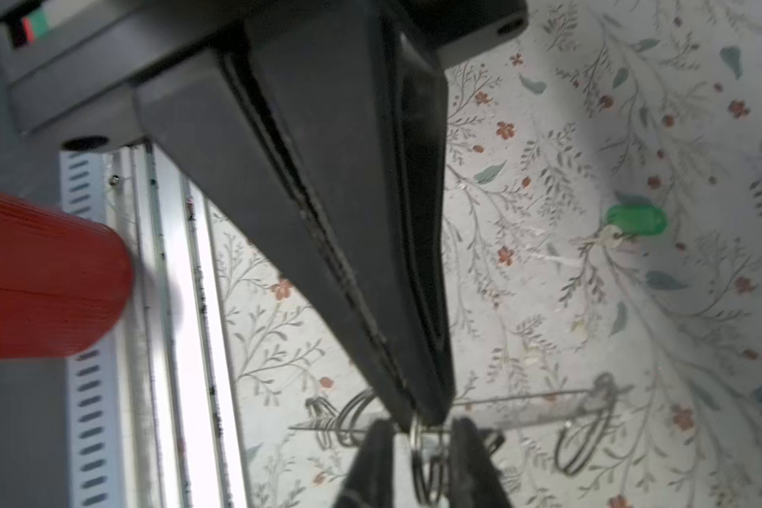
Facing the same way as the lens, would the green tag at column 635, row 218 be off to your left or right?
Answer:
right
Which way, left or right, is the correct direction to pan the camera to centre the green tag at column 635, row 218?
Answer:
right
